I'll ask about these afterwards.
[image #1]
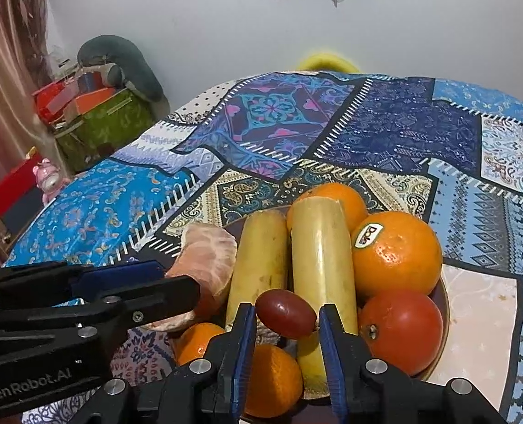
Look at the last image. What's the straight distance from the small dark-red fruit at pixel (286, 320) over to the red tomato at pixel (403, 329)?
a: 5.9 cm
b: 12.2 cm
a
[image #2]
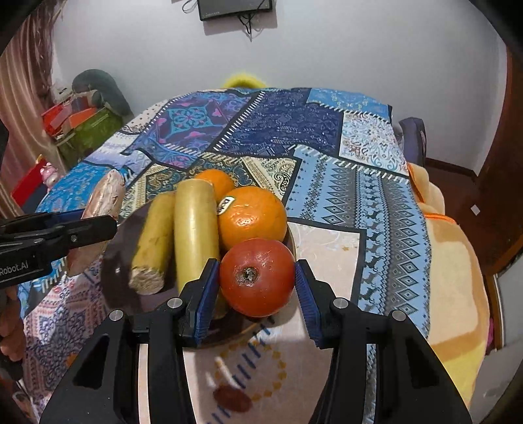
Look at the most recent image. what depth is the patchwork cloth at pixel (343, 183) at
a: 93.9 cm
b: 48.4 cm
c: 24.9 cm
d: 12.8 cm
c
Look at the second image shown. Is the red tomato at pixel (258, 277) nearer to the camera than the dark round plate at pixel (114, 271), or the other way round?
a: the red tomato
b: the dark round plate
a
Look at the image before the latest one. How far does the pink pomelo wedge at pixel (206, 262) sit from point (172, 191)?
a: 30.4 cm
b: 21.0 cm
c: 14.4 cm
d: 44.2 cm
c
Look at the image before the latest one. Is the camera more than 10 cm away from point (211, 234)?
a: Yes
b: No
a
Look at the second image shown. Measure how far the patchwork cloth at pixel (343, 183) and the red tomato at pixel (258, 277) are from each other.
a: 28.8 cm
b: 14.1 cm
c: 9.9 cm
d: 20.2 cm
d
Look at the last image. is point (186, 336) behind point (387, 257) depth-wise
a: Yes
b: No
b
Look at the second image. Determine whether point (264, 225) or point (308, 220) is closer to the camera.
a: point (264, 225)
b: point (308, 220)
a
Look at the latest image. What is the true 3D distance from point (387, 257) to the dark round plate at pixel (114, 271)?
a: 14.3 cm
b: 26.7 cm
b
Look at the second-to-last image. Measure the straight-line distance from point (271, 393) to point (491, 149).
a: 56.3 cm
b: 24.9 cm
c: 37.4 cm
c
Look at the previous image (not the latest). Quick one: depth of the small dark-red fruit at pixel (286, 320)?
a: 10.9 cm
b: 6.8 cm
a
